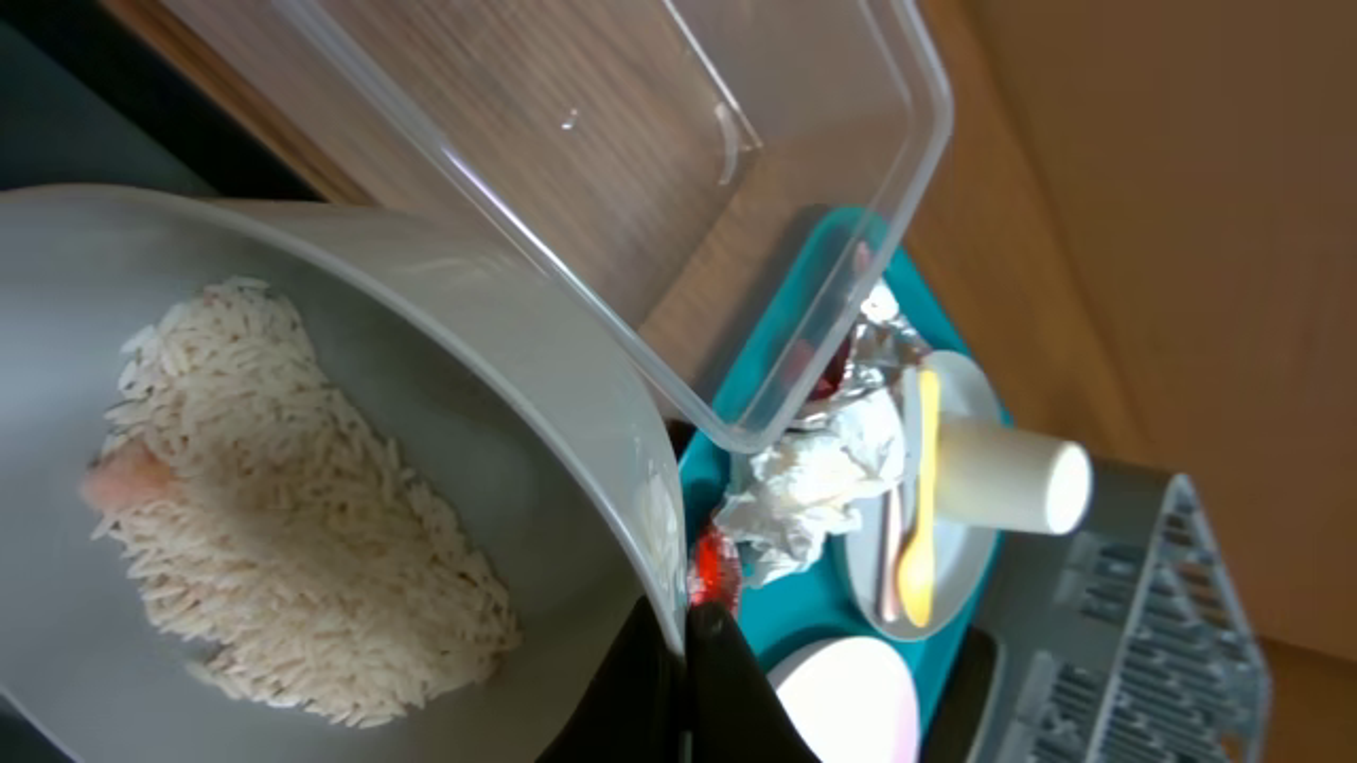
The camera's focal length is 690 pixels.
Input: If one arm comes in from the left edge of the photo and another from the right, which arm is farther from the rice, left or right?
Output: right
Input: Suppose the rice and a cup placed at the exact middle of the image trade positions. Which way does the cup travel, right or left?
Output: left
